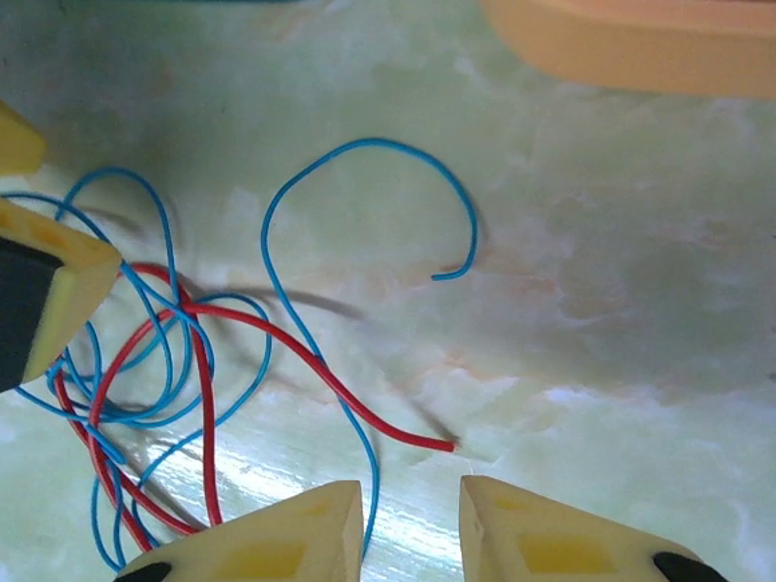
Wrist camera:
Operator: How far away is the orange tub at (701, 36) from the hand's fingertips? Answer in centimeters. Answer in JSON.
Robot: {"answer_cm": 10.4}
